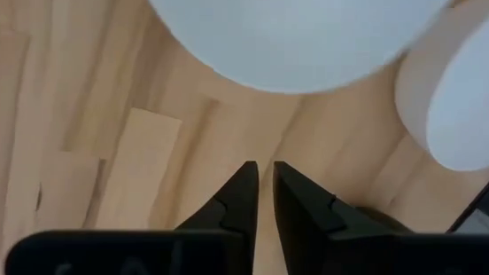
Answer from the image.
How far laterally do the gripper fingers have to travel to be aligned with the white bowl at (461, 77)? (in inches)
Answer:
8.0in right, roughly.
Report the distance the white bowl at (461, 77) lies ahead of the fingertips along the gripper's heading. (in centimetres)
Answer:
About 18.4cm, forward only.
